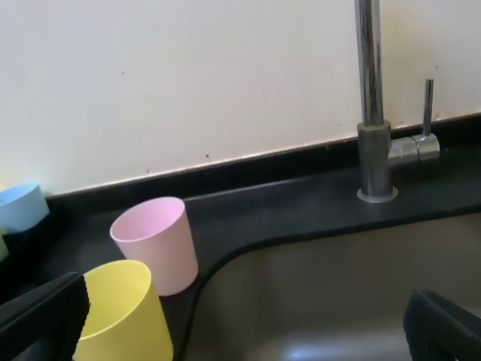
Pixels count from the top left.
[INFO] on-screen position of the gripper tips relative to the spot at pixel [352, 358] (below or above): above
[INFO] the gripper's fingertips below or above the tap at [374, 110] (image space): below
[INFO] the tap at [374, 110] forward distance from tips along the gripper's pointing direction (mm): 289
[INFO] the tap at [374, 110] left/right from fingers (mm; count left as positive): -135
